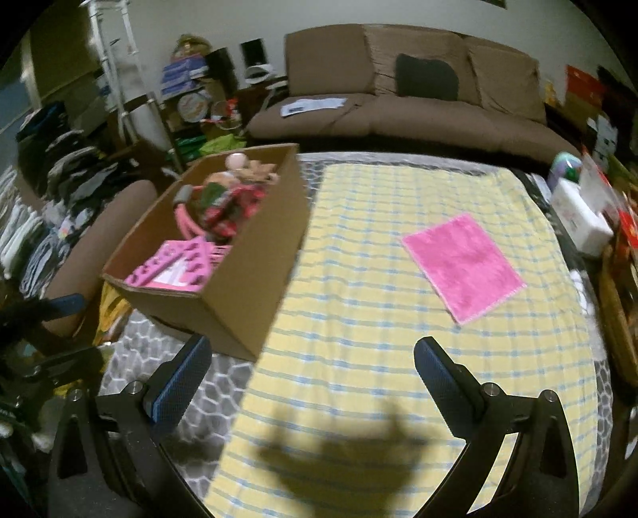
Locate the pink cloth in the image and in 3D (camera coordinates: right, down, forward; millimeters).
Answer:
[463,266], at (224, 2, 318)

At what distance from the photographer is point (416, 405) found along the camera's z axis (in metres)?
0.219

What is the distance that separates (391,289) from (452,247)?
0.431 ft

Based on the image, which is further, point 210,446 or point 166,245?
point 166,245

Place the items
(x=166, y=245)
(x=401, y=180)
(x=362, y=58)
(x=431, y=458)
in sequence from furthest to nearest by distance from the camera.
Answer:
(x=362, y=58), (x=401, y=180), (x=166, y=245), (x=431, y=458)

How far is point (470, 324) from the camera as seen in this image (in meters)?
0.266

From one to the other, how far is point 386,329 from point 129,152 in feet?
3.483

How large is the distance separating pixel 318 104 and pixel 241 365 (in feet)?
3.891

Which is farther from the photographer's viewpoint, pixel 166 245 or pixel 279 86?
pixel 279 86

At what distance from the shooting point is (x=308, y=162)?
61.1 cm

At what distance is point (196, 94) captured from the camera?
1214 millimetres

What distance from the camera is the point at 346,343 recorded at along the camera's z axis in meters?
0.285

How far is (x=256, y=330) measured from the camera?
27.6cm

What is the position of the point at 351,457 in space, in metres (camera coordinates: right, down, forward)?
(0.039, 0.199, 0.195)

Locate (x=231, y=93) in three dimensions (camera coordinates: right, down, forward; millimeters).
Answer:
(-616, -1297, 1453)

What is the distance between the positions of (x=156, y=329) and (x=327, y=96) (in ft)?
4.808

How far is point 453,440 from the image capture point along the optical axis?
180 mm

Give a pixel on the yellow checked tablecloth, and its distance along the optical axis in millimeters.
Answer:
[359,319], 303 millimeters

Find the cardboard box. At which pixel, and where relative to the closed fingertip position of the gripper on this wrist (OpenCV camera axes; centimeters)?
[223,295], offset (-8.0, -0.9, 7.8)

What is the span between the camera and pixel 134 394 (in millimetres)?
60
